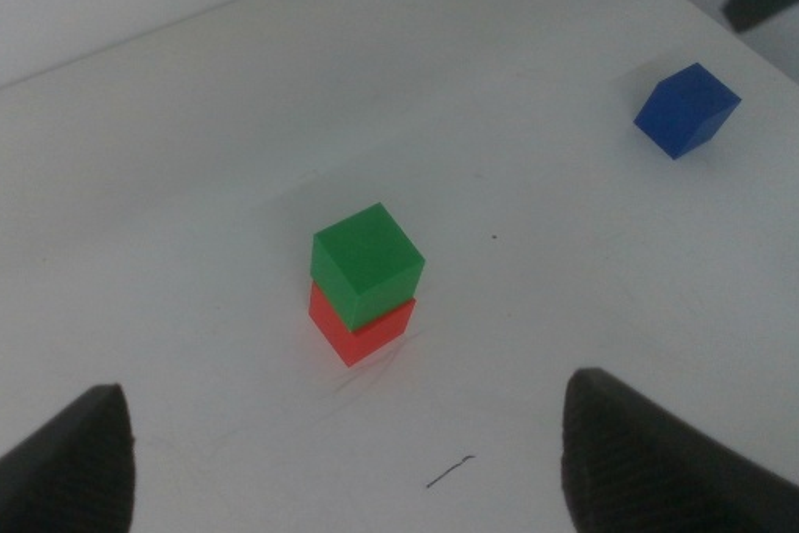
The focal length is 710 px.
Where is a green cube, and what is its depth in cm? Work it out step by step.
Position in the image: (367, 265)
Edge pixels: (322, 293), (406, 237)
Span in the image = sqrt((406 - 322)^2 + (293 - 237)^2) = 101 px
Real span ≈ 6.5 cm
Distance from the camera = focal length * real span / span in the image = 710 * 6.5 / 101 = 45.7 cm
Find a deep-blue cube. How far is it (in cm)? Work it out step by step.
Position in the image: (691, 104)
Edge pixels: (656, 85), (713, 134)
Span in the image = sqrt((713 - 656)^2 + (134 - 85)^2) = 75 px
Real span ≈ 6.5 cm
Distance from the camera = focal length * real span / span in the image = 710 * 6.5 / 75 = 61.5 cm
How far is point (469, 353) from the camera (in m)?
0.508
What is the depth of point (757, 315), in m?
0.531
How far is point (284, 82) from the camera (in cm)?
65.0
